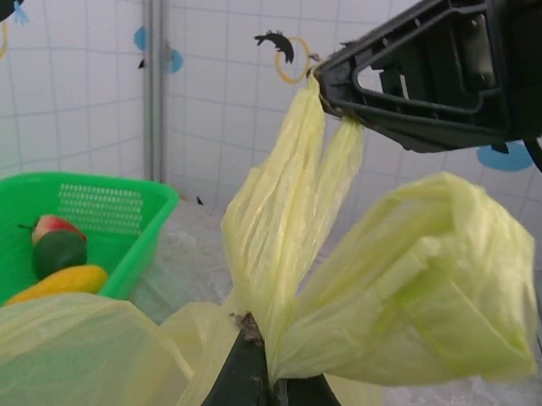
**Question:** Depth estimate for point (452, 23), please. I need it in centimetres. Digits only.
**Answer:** 16.0

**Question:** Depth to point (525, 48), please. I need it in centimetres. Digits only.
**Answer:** 16.3

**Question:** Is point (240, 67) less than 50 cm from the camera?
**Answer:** No.

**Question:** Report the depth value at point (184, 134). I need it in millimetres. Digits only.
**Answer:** 885

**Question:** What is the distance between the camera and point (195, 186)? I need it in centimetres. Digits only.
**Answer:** 91.8

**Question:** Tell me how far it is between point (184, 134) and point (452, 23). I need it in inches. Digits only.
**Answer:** 30.4

